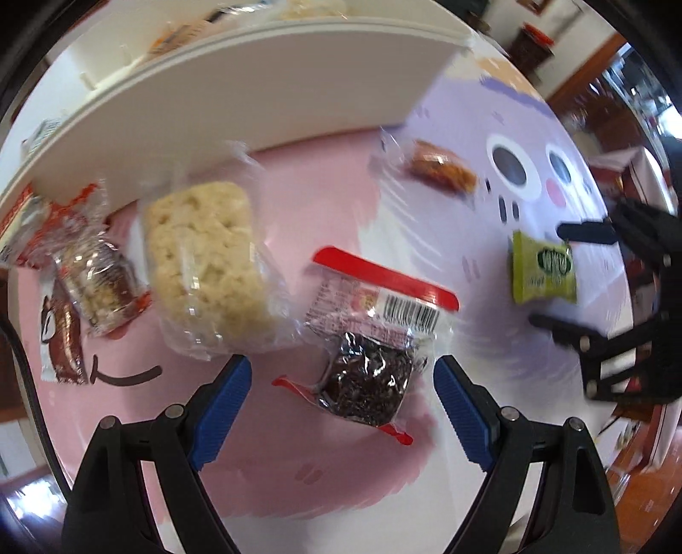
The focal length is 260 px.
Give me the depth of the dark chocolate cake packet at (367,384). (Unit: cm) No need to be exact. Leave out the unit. 11
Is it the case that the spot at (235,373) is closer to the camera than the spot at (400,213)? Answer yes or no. Yes
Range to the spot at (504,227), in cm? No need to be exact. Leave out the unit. 15
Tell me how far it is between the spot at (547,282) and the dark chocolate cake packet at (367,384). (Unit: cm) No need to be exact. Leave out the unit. 13
